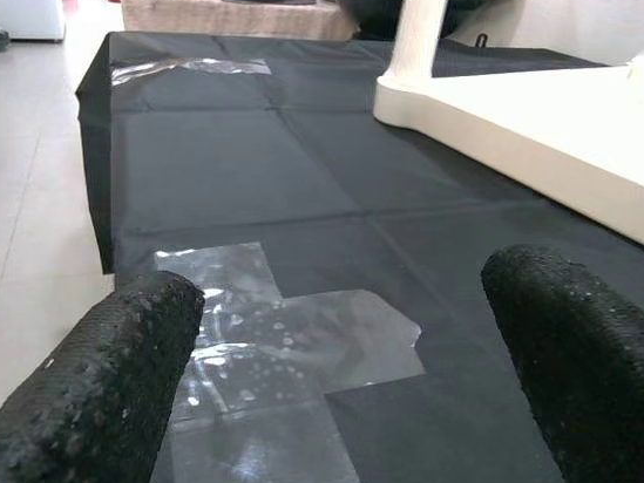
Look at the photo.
farther from camera: the spot at pixel column 245, row 116 or the spot at pixel column 581, row 299? Answer in a sentence.

It would be the spot at pixel column 245, row 116.

farther from camera: the spot at pixel column 259, row 330 or the spot at pixel column 438, row 412? Answer in a sentence.

It would be the spot at pixel column 259, row 330.

farther from camera: the spot at pixel column 591, row 292 or the spot at pixel column 270, row 201? Answer in a sentence.

It would be the spot at pixel column 270, row 201.

depth of the spot at pixel column 543, row 32
Give it in cm. Tell me briefly.

102.6 centimetres from the camera.

The spot at pixel column 591, row 292 and the spot at pixel column 245, row 116: distance? Give it in cm. Tell me briefly.

Somewhere around 39.5 centimetres.

need distance the spot at pixel column 259, row 330 to the spot at pixel column 270, row 201
Give it in cm. Answer in a sentence.

It comes to 11.9 centimetres.

